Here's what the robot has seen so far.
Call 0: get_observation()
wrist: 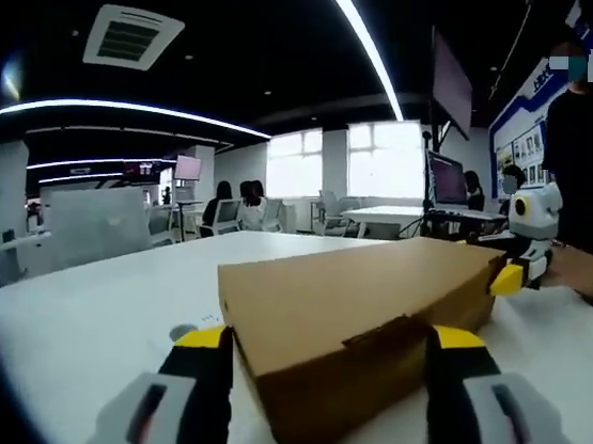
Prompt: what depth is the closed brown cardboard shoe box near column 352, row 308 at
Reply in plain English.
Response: 0.11 m.

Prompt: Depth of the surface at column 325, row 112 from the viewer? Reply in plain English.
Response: I'd estimate 4.38 m.

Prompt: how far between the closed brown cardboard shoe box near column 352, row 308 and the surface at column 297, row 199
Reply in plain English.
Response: Estimated: 5.46 m.

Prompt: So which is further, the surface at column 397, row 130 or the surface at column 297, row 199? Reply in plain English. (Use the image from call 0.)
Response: My answer is the surface at column 297, row 199.

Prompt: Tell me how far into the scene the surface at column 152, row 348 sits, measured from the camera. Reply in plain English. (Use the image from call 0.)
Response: It's roughly 0.18 m from the lens.

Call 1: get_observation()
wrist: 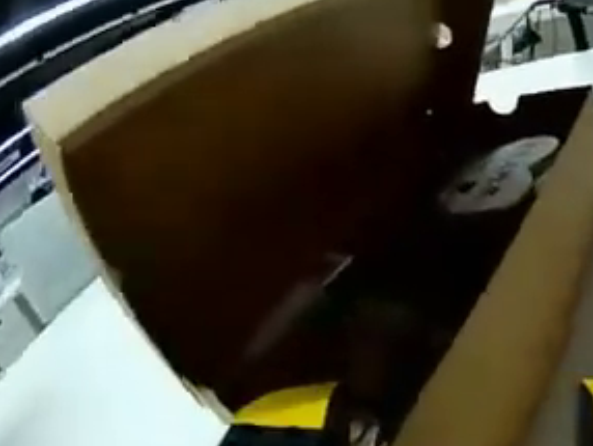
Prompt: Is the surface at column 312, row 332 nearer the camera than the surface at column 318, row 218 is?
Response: yes

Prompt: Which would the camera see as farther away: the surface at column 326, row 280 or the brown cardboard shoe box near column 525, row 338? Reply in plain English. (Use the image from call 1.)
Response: The more distant is the surface at column 326, row 280.

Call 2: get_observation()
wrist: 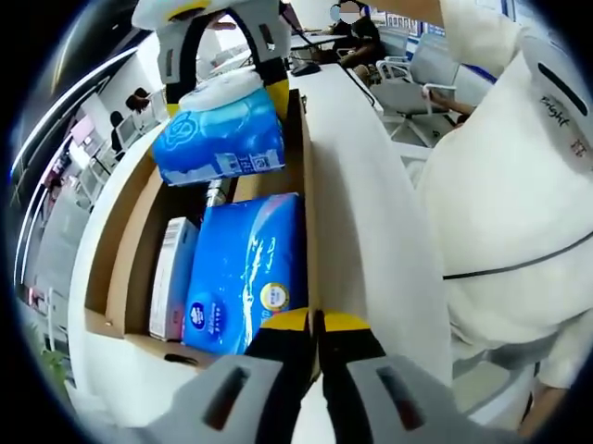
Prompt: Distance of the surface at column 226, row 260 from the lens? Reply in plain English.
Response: The depth is 0.14 m.

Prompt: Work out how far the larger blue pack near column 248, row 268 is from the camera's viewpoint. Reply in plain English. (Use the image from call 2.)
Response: That's 0.13 m.

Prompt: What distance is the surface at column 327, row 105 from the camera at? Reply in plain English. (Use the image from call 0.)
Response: The depth is 4.05 m.

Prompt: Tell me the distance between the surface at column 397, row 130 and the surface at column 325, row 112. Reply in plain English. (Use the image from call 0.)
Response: Close to 1.64 m.

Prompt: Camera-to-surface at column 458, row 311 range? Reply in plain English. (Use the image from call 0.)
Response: Somewhere near 0.13 m.

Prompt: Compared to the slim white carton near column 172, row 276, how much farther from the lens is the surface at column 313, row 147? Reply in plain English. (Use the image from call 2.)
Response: 0.15 m farther.

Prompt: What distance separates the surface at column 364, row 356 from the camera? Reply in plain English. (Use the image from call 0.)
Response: Roughly 0.08 m from the viewpoint.

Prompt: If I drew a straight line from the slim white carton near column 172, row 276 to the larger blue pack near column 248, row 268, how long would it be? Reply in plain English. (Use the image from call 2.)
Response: My estimate is 0.08 m.

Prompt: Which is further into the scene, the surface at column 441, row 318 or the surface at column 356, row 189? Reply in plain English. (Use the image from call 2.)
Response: The surface at column 356, row 189.

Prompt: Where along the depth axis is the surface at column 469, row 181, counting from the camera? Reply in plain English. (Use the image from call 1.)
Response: 0.28 m, roughly.

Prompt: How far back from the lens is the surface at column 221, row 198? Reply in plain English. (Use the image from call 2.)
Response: Estimated at 0.23 m.

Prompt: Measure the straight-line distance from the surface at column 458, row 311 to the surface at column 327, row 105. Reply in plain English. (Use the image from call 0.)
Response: Estimated: 4.63 m.

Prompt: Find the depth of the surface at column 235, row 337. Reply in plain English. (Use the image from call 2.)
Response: 0.11 m.

